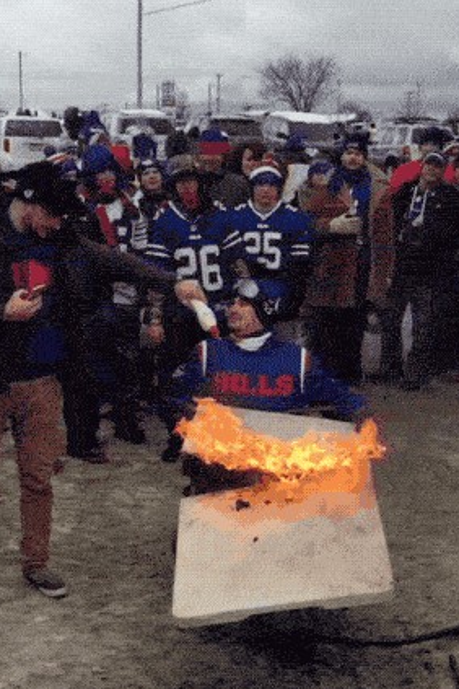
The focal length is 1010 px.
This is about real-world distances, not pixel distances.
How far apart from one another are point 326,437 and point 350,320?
4.90 m

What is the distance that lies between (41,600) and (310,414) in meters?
1.67

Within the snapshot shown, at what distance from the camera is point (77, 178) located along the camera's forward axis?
8986 millimetres

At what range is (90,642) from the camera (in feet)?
15.5

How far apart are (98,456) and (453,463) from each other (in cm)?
259

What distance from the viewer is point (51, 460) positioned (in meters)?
5.18

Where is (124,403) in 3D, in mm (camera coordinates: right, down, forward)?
(-819, 457, 7908)

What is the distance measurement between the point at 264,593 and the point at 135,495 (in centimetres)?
309

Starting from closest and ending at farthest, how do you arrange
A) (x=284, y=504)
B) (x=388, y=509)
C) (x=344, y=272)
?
(x=284, y=504) → (x=388, y=509) → (x=344, y=272)

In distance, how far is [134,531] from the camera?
6106mm

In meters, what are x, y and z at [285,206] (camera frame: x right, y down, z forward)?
(0.43, -1.05, 7.71)

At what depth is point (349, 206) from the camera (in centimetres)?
903

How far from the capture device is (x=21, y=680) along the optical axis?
434 centimetres

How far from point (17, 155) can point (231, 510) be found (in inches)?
945

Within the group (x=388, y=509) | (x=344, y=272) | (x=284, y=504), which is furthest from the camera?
(x=344, y=272)

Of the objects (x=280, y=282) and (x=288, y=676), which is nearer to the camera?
(x=288, y=676)

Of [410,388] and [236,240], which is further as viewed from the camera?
[410,388]

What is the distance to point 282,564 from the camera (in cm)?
386

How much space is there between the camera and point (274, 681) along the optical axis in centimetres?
434

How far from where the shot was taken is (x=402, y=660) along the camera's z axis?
457 cm

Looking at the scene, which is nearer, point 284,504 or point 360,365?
point 284,504

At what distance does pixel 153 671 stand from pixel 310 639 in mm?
713

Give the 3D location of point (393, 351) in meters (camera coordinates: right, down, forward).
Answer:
(1.58, 0.06, 9.81)
